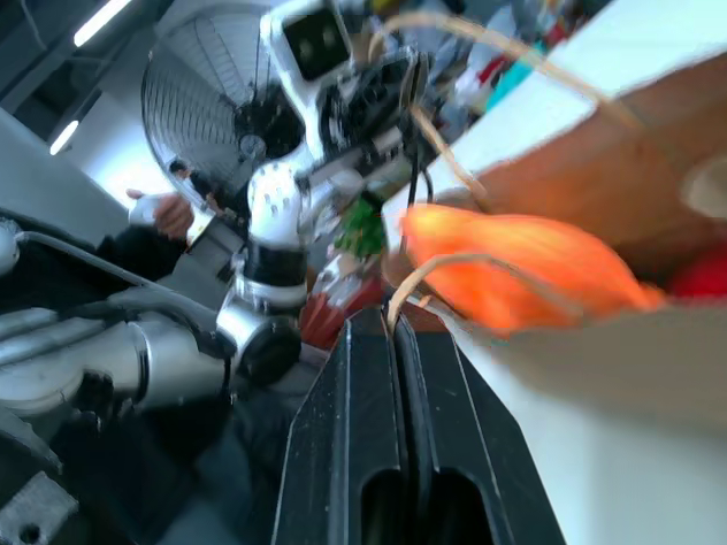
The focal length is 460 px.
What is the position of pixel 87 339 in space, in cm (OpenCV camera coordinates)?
(-19.4, 4.7, 31.4)

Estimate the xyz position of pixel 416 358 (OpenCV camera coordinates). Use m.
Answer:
(0.008, 0.014, 0.072)

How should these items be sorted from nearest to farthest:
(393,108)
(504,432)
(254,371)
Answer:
1. (504,432)
2. (393,108)
3. (254,371)

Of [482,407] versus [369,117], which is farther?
[369,117]

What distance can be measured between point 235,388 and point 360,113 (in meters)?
0.255

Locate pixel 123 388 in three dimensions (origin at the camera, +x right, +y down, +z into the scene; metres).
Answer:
(-0.173, 0.083, 0.322)

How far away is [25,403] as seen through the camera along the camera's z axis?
267 mm

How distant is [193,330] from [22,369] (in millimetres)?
121

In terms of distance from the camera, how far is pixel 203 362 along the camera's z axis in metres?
0.368

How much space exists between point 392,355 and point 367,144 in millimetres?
236

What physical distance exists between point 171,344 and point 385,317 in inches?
12.22

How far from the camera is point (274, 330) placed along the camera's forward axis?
0.387 m

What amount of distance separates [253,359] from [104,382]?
0.113 meters

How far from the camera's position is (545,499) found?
5.8 centimetres

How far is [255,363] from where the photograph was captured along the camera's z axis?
382 millimetres

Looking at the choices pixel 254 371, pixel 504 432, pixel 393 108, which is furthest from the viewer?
pixel 254 371

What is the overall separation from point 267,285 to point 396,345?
1.054 feet

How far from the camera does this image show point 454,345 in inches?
2.97

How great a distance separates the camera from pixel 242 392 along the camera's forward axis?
0.396 metres

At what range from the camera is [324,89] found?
0.924 ft

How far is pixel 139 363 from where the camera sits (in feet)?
1.090

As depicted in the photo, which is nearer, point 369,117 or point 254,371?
point 369,117

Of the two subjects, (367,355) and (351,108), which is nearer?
(367,355)
